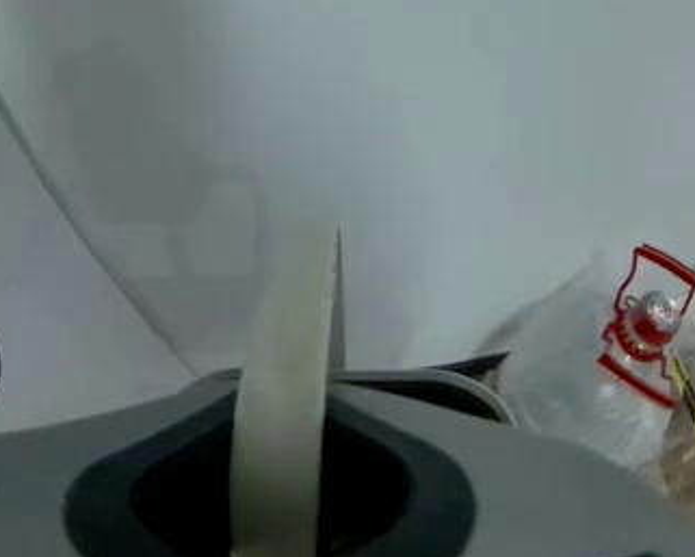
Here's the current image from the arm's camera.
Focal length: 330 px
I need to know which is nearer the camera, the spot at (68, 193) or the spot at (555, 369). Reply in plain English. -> The spot at (68, 193) and the spot at (555, 369) differ in depth, and the closer of them is the spot at (68, 193).
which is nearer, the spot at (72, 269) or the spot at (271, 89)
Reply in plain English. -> Between the spot at (72, 269) and the spot at (271, 89), the one more in the foreground is the spot at (271, 89).
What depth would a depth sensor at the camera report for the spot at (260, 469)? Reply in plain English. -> The camera is separated from the spot at (260, 469) by 7.9 cm.
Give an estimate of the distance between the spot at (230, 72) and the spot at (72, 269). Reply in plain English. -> The straight-line distance between the spot at (230, 72) and the spot at (72, 269) is 29.9 cm.
